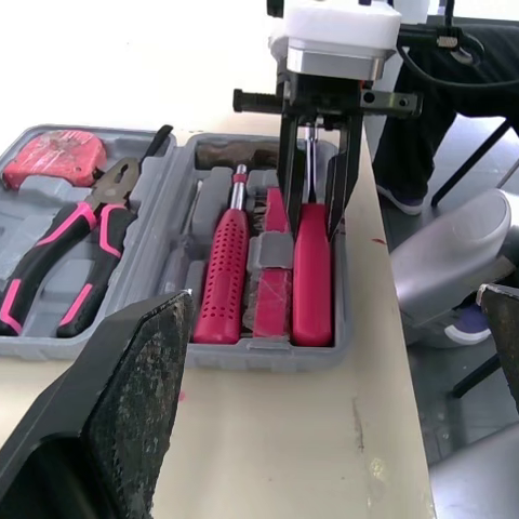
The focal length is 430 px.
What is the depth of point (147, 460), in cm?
7.2
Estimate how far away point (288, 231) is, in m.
0.262
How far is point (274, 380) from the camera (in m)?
0.216
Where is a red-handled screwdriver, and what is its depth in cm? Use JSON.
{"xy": [218, 321], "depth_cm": 21.5}
